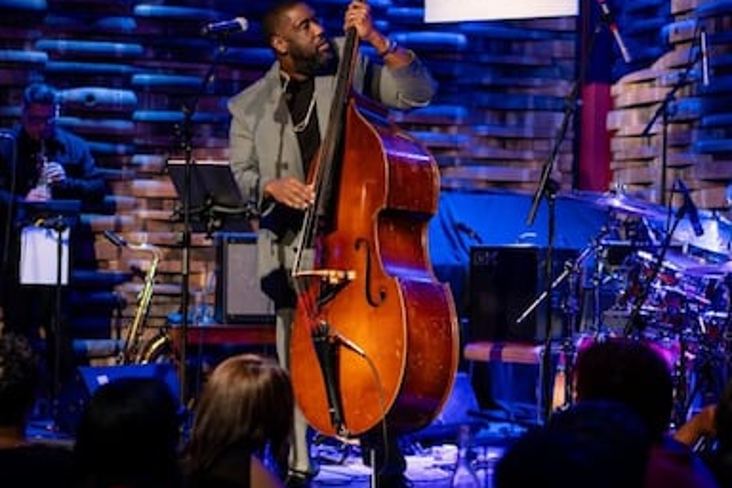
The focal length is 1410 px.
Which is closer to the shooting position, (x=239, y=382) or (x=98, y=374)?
(x=239, y=382)

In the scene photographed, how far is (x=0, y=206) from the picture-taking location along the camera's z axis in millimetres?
9518

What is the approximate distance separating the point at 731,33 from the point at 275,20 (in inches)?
168

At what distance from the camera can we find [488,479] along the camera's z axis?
4.39m

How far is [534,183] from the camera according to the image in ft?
35.5

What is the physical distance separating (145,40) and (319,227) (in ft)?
15.4

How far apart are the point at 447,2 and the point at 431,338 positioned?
15.1 ft

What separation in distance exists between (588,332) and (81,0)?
176 inches

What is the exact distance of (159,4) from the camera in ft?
34.2

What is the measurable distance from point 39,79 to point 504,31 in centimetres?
349

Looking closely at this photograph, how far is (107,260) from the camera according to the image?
10388 mm

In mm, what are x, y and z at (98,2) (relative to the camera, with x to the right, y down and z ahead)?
(-1957, -1764, 10353)

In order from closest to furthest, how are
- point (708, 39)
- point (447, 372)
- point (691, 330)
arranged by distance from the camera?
1. point (447, 372)
2. point (691, 330)
3. point (708, 39)

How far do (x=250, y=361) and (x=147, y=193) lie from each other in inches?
272

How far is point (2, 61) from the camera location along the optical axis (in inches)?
405

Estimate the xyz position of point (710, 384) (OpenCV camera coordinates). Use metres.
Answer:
(1.94, 0.79, 7.88)

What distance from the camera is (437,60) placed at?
1074 cm

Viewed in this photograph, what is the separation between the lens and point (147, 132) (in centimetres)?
1045

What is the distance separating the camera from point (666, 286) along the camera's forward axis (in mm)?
8049

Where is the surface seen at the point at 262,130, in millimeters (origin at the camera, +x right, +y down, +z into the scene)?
(-495, -541, 6729)

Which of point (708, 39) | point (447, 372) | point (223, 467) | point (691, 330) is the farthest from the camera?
point (708, 39)

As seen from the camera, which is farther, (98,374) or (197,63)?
(197,63)

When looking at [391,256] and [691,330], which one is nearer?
[391,256]
